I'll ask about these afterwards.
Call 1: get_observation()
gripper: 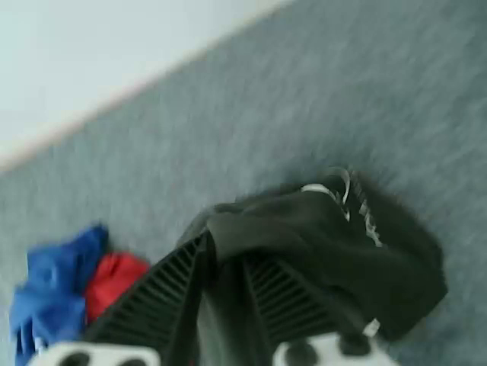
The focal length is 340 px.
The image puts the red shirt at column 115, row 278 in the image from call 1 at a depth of 33.1 centimetres.
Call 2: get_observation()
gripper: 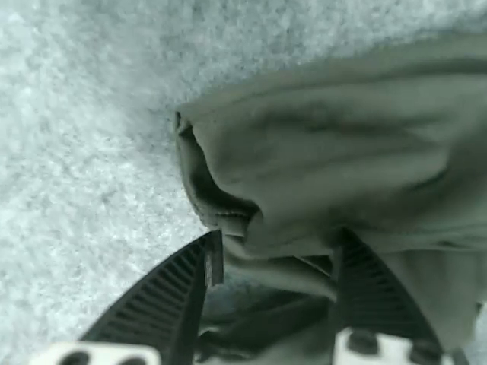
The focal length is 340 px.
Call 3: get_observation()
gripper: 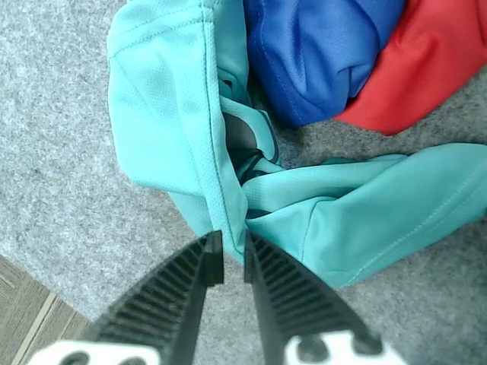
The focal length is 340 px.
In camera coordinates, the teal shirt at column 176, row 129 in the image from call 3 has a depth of 18.1 centimetres.
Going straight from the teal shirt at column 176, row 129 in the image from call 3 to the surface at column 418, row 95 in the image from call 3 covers 12.7 centimetres.
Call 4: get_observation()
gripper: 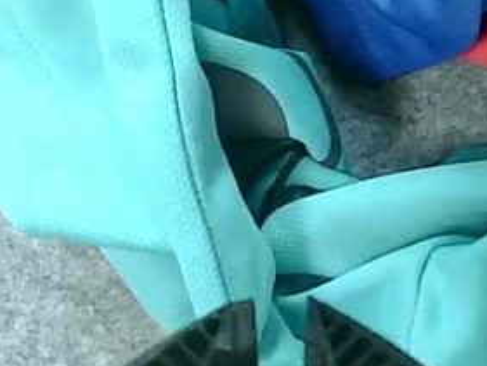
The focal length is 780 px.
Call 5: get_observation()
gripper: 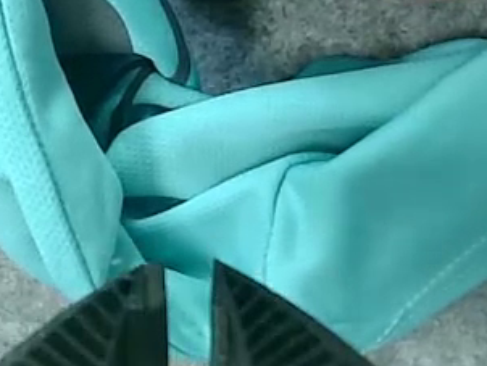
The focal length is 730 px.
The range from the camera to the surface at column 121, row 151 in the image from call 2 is 13.2 centimetres.
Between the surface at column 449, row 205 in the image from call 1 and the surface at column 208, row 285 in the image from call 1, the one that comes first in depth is the surface at column 208, row 285 in the image from call 1.
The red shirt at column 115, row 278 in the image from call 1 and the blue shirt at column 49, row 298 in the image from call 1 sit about 5.6 centimetres from each other.
